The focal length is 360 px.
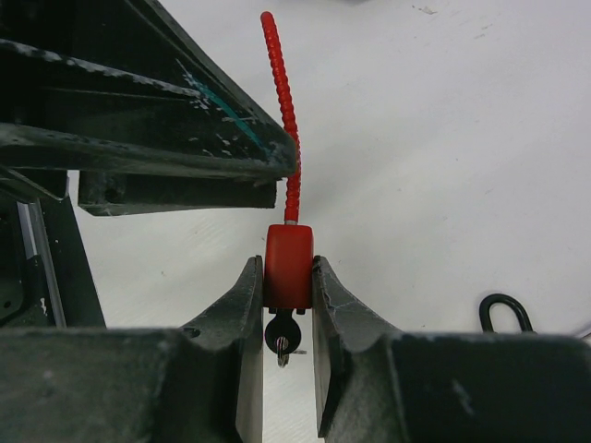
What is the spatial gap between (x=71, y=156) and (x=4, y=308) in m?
0.30

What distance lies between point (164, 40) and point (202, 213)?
229mm

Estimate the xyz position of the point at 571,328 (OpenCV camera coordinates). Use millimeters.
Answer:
(184, 70, 238)

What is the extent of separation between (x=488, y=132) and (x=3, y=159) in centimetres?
33.8

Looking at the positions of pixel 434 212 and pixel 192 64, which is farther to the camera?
pixel 434 212

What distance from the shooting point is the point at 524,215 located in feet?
0.91

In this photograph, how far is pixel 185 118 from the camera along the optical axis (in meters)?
0.10

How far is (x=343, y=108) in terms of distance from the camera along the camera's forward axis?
35.2 centimetres

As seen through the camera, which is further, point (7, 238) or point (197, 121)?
point (7, 238)

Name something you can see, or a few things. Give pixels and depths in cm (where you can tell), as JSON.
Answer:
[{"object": "black-headed key", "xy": [281, 334], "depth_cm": 11.9}, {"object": "red cable lock", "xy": [289, 263]}]

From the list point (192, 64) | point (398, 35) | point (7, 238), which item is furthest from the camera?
point (398, 35)

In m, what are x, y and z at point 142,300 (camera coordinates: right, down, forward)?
(-0.127, 0.065, 0.298)

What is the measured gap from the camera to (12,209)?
0.35 meters

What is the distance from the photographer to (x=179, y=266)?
0.31 m

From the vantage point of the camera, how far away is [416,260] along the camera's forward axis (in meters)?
0.28

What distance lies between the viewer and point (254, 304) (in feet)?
0.32

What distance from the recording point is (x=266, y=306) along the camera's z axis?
0.09m

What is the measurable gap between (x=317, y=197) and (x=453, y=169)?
0.12m
